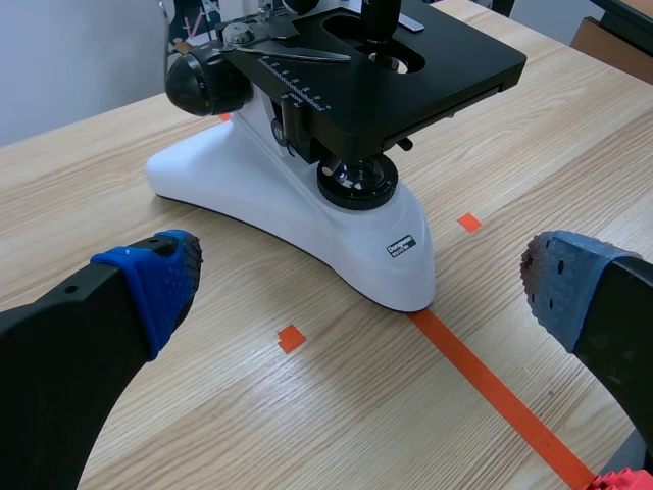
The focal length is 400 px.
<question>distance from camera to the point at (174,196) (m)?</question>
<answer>0.387 meters</answer>
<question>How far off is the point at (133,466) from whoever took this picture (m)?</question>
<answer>0.264 meters</answer>
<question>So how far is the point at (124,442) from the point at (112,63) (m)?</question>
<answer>1.385 meters</answer>
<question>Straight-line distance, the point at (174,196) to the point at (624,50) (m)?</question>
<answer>0.912 meters</answer>
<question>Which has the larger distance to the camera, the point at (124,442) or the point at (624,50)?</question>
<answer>the point at (624,50)</answer>
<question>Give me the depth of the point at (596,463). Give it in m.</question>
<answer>0.272 meters</answer>
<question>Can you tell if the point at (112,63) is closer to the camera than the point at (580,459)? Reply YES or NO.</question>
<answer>NO</answer>
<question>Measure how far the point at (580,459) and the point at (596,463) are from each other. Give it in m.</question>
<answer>0.010 meters</answer>
